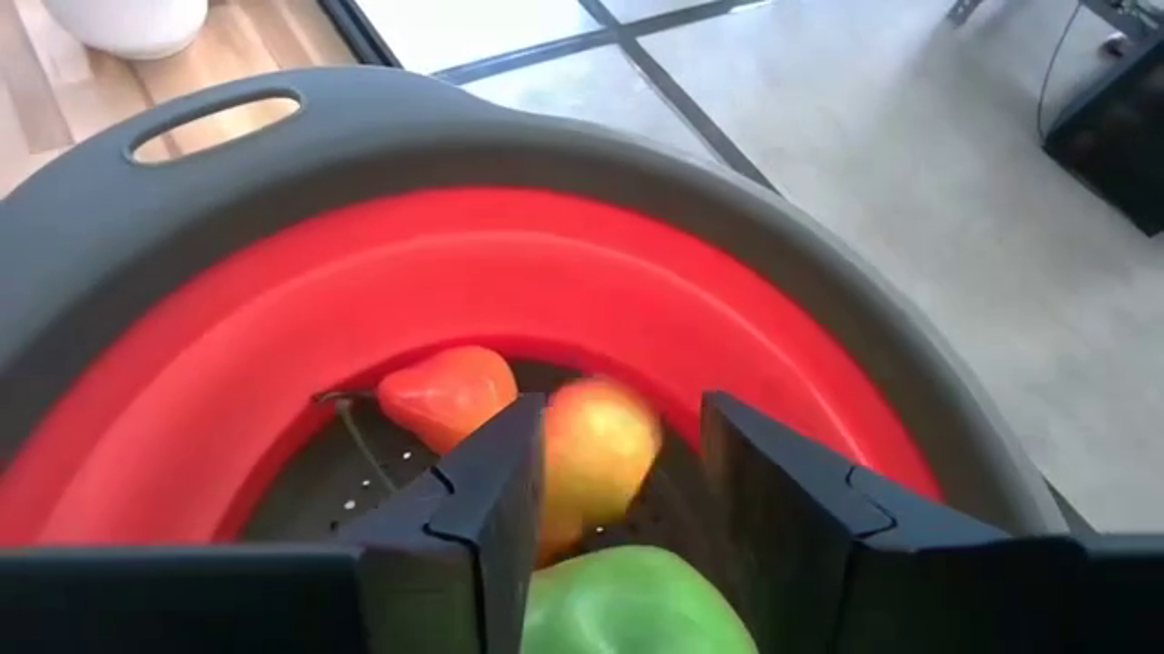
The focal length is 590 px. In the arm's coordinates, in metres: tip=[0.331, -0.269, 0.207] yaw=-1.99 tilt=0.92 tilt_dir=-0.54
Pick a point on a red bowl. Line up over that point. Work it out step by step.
Red bowl: at (544, 289)
Where the gripper would land: (587, 499)
Error right in the image: about -0.014 m
Error up in the image: about 0.049 m
Image right, in the arm's axes = (cos(yaw), sin(yaw)) = (cos(-1.99), sin(-1.99)) = (-0.407, -0.913)
Image up, in the arm's axes = (-sin(yaw), cos(yaw)) = (0.913, -0.407)
Move = error right * image right + error up * image up = -0.014 * (-0.407, -0.913) + 0.049 * (0.913, -0.407) = (0.050, -0.007) m
New position = tip + move = (0.331, -0.269) + (0.050, -0.007) = (0.381, -0.276) m
Length of the move = sqrt(0.050^2 + (-0.007)^2) = 0.050 m
Lined up before the move (within 0.02 m)? 0.050 >= 0.02, so no
